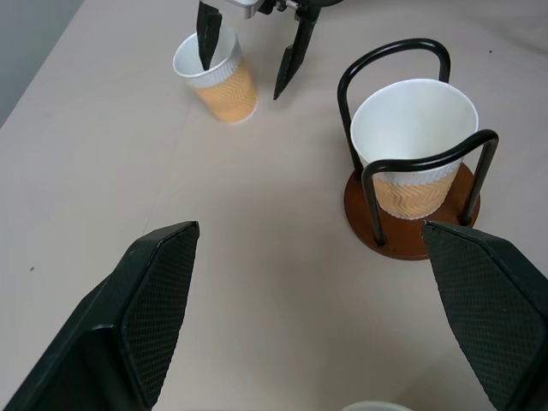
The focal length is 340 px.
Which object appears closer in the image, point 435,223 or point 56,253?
point 435,223

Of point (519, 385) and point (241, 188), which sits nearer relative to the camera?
point (519, 385)

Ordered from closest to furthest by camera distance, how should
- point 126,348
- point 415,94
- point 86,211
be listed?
point 126,348, point 415,94, point 86,211

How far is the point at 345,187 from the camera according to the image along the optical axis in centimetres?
30.9

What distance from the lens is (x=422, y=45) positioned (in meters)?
0.192

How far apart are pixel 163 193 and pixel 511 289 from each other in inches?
14.33

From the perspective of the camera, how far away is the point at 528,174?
259mm

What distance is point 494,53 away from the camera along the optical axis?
31.7cm

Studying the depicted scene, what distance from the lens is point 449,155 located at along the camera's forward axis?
0.542ft

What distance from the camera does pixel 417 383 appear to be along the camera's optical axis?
0.736ft

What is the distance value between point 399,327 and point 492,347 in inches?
7.45

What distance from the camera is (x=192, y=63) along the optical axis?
355 mm

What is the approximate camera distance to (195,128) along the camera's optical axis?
0.411m

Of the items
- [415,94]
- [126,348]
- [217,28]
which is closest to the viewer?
[126,348]

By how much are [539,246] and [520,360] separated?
0.224m

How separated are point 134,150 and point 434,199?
35.9cm

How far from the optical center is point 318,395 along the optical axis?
0.244m

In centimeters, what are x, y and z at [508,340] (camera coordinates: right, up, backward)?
(4.7, -2.7, -6.6)

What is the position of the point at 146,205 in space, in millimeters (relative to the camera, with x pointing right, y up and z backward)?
(-145, 1, -384)

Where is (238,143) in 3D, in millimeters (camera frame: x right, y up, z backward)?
(-40, 71, -378)

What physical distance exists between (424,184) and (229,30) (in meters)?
0.255

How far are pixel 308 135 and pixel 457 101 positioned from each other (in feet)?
0.541

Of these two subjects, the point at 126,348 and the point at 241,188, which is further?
the point at 241,188
